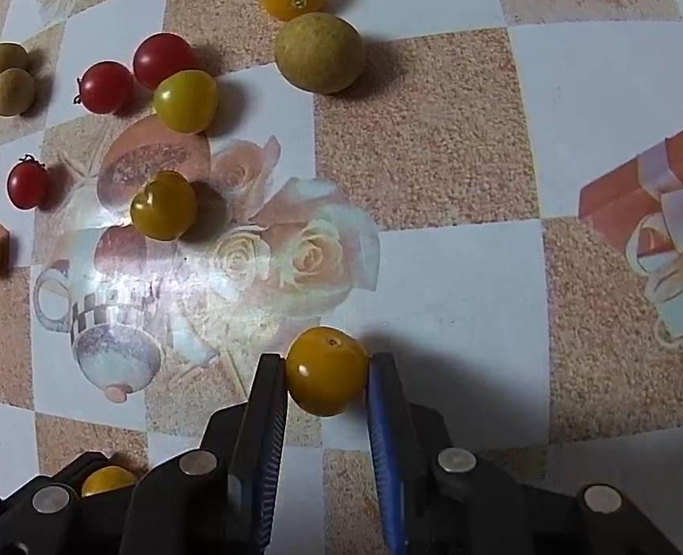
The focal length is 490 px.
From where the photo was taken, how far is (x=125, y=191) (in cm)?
16.8

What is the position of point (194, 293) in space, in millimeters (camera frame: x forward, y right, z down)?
(155, -48, 6)

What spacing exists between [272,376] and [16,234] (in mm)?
158

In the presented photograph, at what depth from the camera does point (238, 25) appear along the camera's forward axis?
6.35 inches

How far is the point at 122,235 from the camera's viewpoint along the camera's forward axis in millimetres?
166

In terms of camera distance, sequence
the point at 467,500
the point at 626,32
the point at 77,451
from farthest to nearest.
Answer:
1. the point at 77,451
2. the point at 626,32
3. the point at 467,500

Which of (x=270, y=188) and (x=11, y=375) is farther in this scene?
(x=11, y=375)

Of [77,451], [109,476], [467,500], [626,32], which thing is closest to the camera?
[467,500]

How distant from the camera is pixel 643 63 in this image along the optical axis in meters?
0.121

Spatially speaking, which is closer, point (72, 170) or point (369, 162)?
point (369, 162)

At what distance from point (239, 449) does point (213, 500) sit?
0.038ft

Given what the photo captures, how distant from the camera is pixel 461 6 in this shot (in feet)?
0.456

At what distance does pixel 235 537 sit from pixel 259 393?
38mm

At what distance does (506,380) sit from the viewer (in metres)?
0.127

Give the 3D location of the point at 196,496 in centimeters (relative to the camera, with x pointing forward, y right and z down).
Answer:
(7.3, -2.4, 3.7)

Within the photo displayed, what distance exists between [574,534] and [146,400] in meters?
0.141

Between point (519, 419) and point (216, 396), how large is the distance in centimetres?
9.3

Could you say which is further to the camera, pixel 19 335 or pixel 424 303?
pixel 19 335

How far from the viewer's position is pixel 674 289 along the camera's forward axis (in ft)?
0.378

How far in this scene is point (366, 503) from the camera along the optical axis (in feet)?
0.441

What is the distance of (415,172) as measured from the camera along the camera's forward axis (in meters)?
0.139

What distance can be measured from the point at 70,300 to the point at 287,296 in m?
0.094

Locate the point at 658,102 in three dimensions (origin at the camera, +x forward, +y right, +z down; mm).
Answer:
(119, 98, -52)
